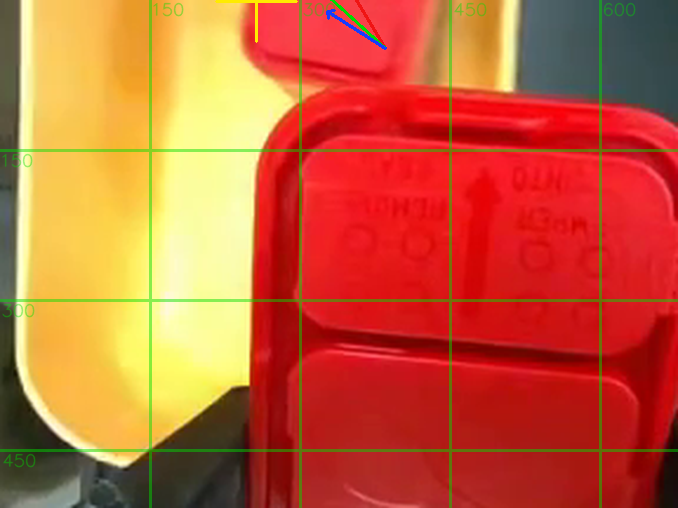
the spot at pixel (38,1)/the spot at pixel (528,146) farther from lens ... spot at pixel (38,1)
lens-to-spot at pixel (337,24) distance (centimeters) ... 20.7
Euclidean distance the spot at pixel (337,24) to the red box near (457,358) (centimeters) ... 14.5
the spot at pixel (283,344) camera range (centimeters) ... 8.5
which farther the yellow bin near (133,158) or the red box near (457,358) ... yellow bin
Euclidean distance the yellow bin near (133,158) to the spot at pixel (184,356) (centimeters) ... 7.4
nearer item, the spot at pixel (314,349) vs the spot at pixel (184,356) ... spot at pixel (314,349)
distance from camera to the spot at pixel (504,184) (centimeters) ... 7.8
